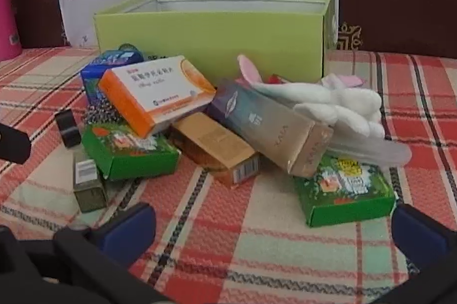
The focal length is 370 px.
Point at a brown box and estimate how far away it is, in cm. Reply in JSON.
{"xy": [203, 140], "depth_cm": 29.2}
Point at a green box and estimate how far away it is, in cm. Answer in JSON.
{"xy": [346, 189], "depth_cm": 24.9}
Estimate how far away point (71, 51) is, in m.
0.560
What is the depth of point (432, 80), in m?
0.429
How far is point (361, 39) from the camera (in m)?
0.532
